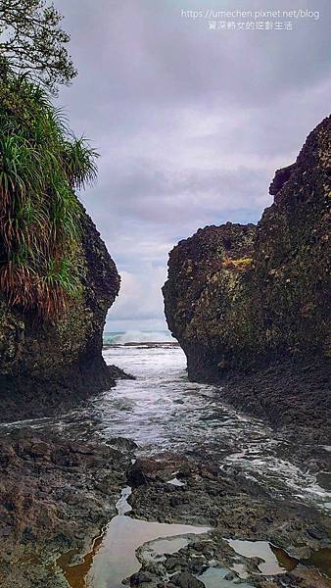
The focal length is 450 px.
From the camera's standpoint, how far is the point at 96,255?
12.0m

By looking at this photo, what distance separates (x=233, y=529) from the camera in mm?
3227

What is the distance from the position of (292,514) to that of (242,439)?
260cm

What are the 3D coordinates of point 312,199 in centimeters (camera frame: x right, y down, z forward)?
(285, -183, 865)

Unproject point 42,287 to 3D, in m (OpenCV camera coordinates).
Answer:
(-2.01, -0.10, 7.29)

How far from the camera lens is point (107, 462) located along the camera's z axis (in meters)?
4.71

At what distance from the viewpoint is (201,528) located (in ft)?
10.7

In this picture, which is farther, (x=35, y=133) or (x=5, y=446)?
(x=35, y=133)

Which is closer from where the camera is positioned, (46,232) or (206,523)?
(206,523)

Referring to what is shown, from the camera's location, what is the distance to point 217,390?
35.0ft

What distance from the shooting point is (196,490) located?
3938 mm

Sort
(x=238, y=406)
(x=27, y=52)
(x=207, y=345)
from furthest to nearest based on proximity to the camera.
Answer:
(x=207, y=345), (x=238, y=406), (x=27, y=52)

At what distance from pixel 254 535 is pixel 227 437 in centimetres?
307

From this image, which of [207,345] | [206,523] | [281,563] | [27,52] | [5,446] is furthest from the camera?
[207,345]

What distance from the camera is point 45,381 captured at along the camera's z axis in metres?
8.58

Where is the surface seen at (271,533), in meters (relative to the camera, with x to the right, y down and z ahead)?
(0.75, 1.69, 3.15)

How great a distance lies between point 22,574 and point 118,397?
7.34 metres

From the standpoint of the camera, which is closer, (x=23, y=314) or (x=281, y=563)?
(x=281, y=563)

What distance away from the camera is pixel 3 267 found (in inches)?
266

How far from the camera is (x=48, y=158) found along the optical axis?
7.33 m

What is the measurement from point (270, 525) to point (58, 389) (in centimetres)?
631

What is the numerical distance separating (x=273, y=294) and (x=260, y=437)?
12.8 ft

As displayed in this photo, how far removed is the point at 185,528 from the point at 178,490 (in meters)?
0.68
